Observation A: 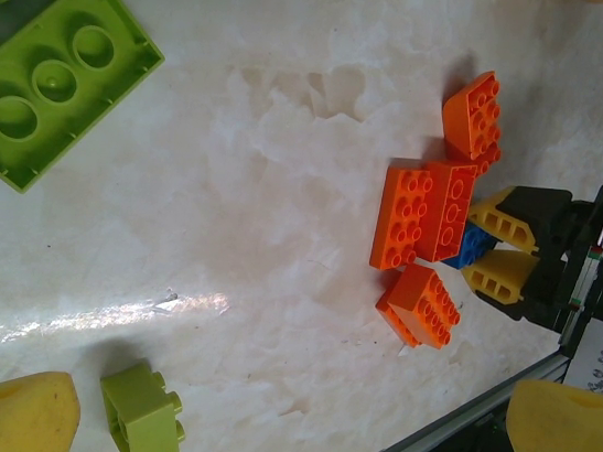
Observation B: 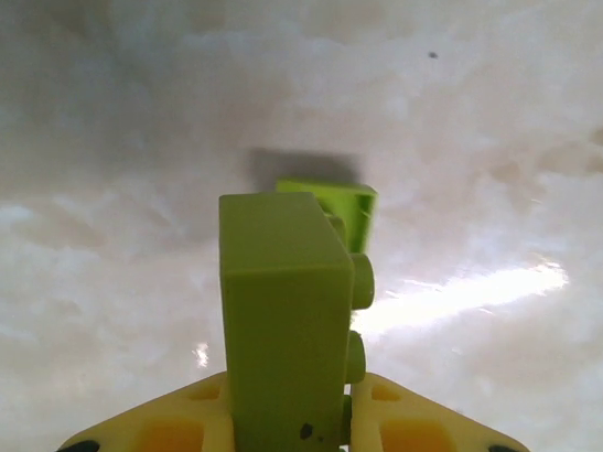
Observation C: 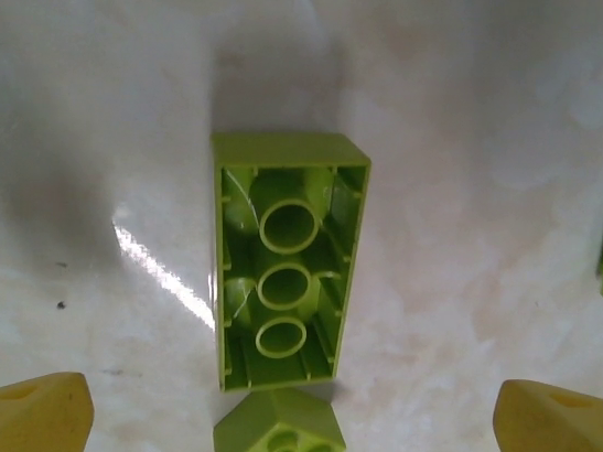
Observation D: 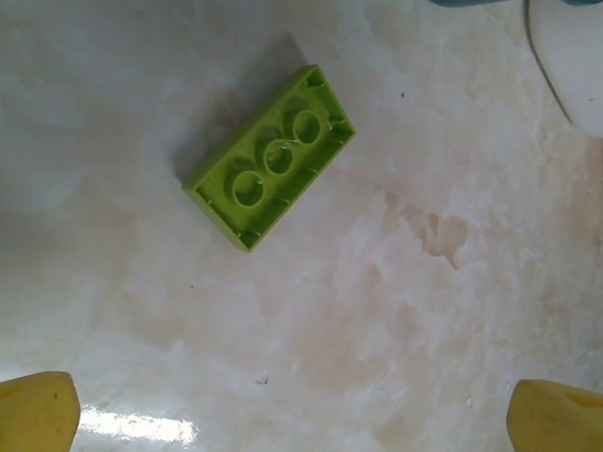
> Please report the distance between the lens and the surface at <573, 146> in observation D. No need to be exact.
312 mm.
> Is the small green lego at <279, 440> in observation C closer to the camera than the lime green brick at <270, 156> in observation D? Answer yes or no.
Yes.
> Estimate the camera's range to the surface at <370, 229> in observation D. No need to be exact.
204 mm.
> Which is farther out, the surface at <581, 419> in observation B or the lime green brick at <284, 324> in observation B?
The surface at <581, 419> in observation B.
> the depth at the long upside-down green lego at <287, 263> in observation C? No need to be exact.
97 mm.
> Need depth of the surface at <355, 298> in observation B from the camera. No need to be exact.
72 mm.
